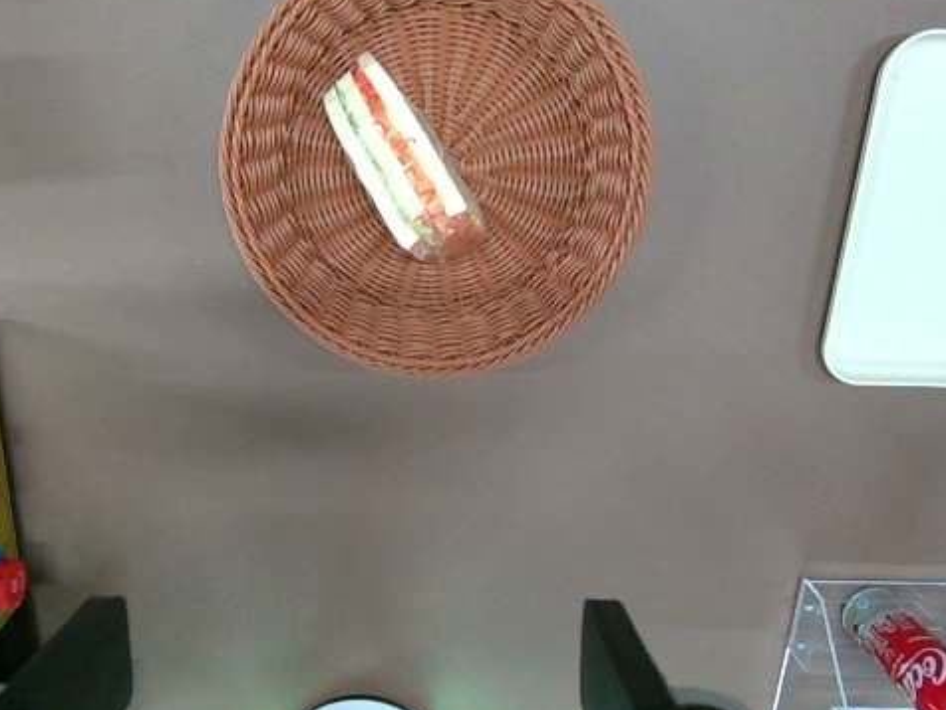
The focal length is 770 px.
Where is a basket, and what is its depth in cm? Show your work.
Position in the image: (521, 74)
Edges: (221, 154), (650, 154)
Apparent size = 650 - 221 = 429 px
True size ≈ 28.8 cm
Depth = focal length × true size / apparent size = 770 × 28.8 / 429 = 51.7 cm
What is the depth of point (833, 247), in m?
0.59
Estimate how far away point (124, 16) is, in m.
0.54
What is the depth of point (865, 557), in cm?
68.4
